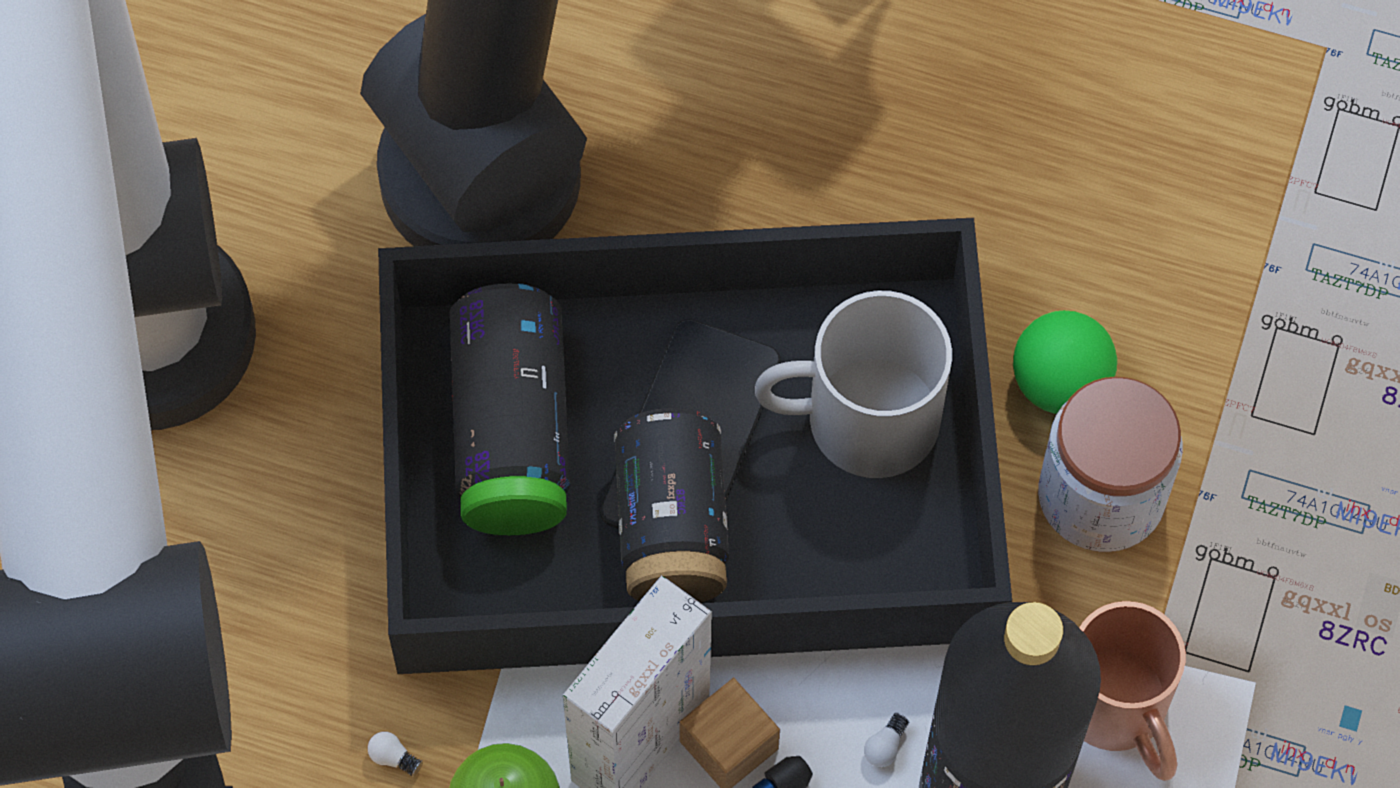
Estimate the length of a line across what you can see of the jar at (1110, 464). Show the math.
Physical size: about 8.0 cm
Endpoints: (1047, 448), (1174, 480)
Size in pixels = sqrt((1174 - 1047)^2 + (480 - 448)^2) = 131 px
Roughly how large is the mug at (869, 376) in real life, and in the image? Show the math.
Physical size: about 10.0 cm
Endpoints: (818, 334), (938, 432)
Size in pixels = sqrt((938 - 818)^2 + (432 - 334)^2) = 155 px
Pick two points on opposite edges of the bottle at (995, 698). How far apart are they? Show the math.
Physical size: about 8.5 cm
Endpoints: (939, 687), (1091, 718)
Size in pixels = sqrt((1091 - 939)^2 + (718 - 687)^2) = 155 px
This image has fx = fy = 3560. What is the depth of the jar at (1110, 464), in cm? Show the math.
Depth = focal length * physical size / size in pixels = 3560 * 8.0 / 131 = 217.4 cm
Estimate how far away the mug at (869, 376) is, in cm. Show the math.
Depth = focal length * physical size / size in pixels = 3560 * 10.0 / 155 = 229.7 cm
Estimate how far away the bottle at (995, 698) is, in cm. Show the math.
Depth = focal length * physical size / size in pixels = 3560 * 8.5 / 155 = 195.2 cm
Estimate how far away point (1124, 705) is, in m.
2.131
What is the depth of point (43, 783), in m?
2.200
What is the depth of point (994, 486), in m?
2.197
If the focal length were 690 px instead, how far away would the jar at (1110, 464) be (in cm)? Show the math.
Depth = focal length * physical size / size in pixels = 690 * 8.0 / 131 = 42.1 cm
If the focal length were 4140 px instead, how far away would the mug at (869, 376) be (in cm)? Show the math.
Depth = focal length * physical size / size in pixels = 4140 * 10.0 / 155 = 267.1 cm
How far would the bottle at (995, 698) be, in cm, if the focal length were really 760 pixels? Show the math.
Depth = focal length * physical size / size in pixels = 760 * 8.5 / 155 = 41.7 cm
